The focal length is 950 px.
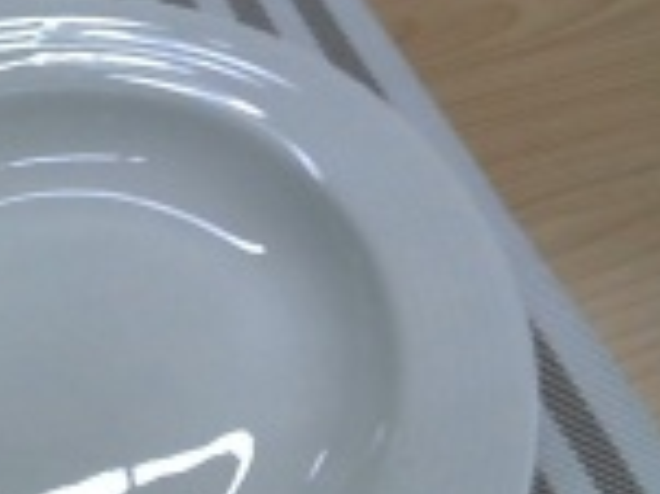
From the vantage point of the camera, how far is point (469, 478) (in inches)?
8.04

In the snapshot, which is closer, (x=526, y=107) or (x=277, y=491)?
(x=277, y=491)

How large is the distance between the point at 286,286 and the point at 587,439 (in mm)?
87

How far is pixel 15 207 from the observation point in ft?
0.820

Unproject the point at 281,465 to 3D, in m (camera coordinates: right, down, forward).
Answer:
(-0.012, 0.051, 0.222)

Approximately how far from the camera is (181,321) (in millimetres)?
242

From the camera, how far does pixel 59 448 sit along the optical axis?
217 millimetres

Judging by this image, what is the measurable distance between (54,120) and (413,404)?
124 millimetres

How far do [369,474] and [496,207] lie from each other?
0.377 feet

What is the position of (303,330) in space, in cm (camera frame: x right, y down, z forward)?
(-0.7, 2.1, 24.2)

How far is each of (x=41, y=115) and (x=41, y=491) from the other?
102 millimetres

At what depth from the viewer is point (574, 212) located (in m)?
0.299

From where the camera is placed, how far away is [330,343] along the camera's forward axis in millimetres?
238

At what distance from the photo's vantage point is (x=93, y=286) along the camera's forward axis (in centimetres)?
24.3

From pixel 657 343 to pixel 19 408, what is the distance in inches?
6.89

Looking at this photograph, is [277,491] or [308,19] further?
[308,19]

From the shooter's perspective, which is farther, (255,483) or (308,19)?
(308,19)

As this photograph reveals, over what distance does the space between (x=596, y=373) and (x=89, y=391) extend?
0.446ft

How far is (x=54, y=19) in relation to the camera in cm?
26.0

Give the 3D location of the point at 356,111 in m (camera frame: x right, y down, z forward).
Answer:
(0.007, -0.037, 0.261)

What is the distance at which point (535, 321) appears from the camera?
0.271 metres
